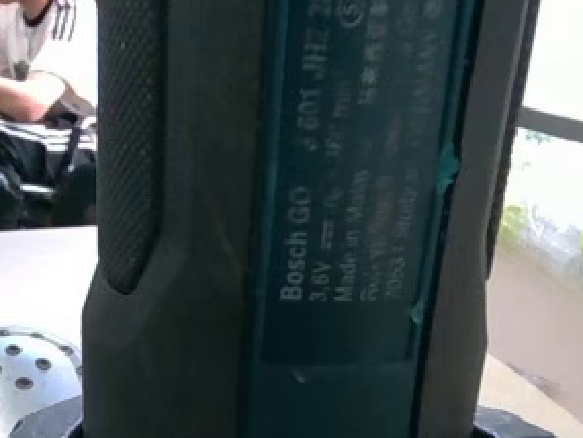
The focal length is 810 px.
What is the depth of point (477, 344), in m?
0.067
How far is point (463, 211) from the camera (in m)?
0.061
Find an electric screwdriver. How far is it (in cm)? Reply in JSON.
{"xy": [320, 5], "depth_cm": 5.5}
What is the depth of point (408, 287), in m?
0.061
